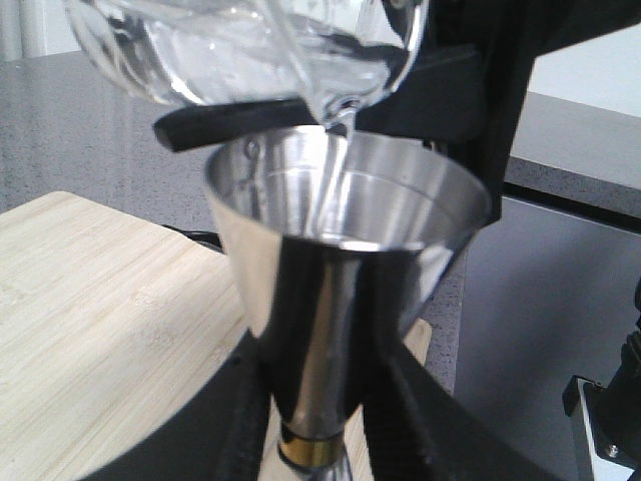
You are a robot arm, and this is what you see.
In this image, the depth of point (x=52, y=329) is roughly 24.3 centimetres.
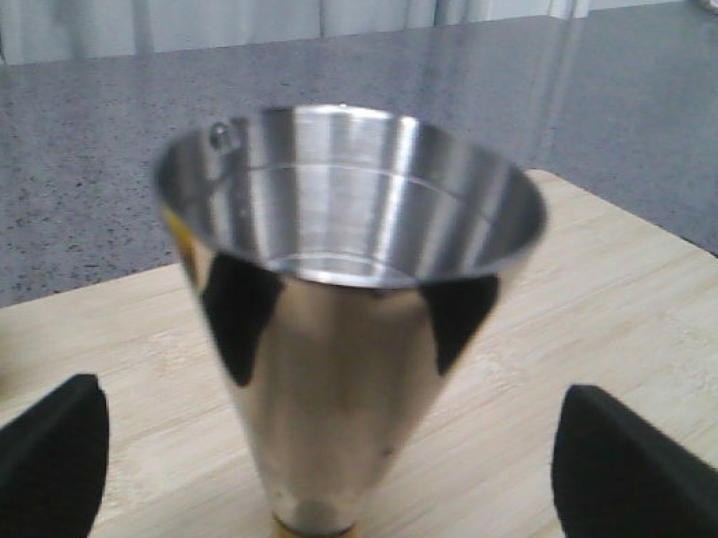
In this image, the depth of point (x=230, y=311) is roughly 6.8 centimetres.
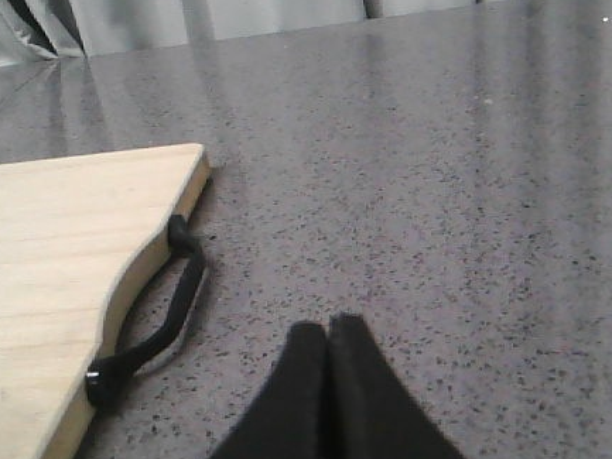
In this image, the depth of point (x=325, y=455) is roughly 9.6 centimetres.
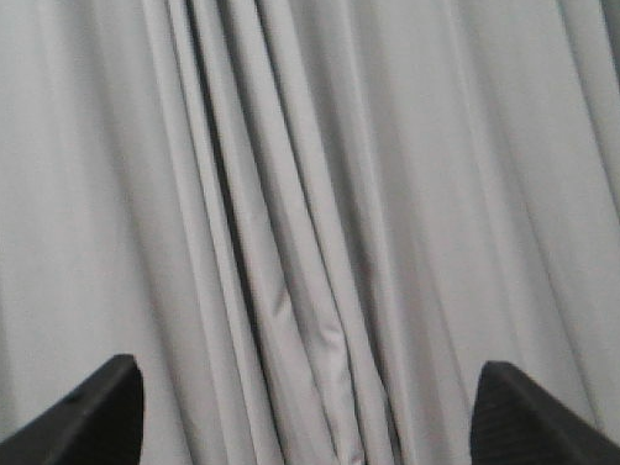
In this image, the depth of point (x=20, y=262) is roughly 70.8 centimetres.
